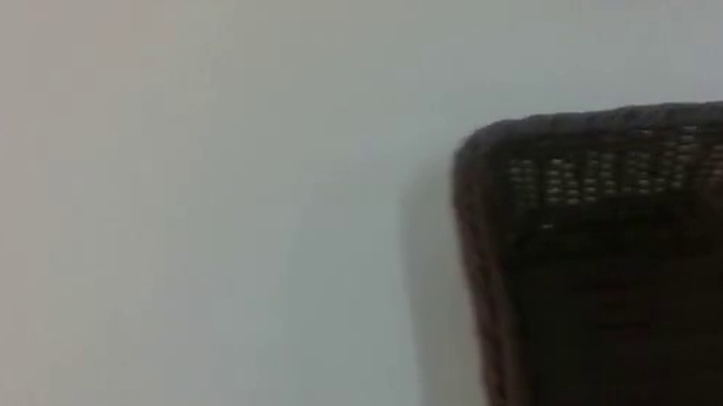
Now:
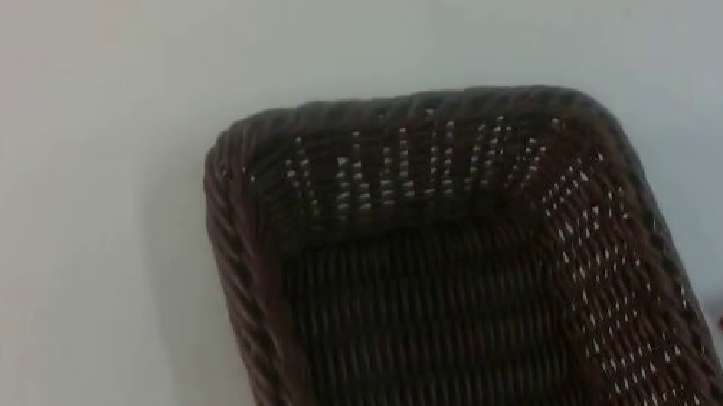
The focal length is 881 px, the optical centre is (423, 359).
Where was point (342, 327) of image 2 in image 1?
[548, 292]
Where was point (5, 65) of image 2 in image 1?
[312, 102]
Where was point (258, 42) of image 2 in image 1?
[496, 84]
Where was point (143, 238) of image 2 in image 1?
[401, 223]
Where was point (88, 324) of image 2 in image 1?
[359, 281]
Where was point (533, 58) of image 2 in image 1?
out of view
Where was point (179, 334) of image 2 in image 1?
[423, 292]
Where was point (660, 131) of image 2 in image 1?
out of view
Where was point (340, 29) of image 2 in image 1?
[562, 74]
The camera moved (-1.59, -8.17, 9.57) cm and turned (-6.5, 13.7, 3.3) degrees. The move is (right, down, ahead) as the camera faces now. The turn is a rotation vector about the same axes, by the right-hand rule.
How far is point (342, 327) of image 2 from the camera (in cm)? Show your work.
In image 1: (548, 292)
Lens distortion: small
Without the rotation = (548, 292) rotated by (6.5, -13.7, -3.3) degrees = (329, 189)
Disparity in y = 189 - 327 = -138 px
Pixels from centre = 189 - 359 = -170 px
Depth = (focal length * move down - pixels from centre * move ahead) / disparity = (881 * (-8.17) - (-170) * 9.57) / (-138) = (-7197.77 - (-1626.9)) / (-138) = -5570.87 / (-138) = 40.4 cm
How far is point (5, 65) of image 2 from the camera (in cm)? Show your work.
In image 1: (312, 102)
Lens distortion: small
Without the rotation = (312, 102) rotated by (6.5, -13.7, -3.3) degrees = (57, -18)
Disparity in y = -18 - 65 = -83 px
Pixels from centre = -18 - 359 = -377 px
Depth = (focal length * move down - pixels from centre * move ahead) / disparity = (881 * (-8.17) - (-377) * 9.57) / (-83) = (-7197.77 - (-3607.89)) / (-83) = -3589.88 / (-83) = 43.3 cm
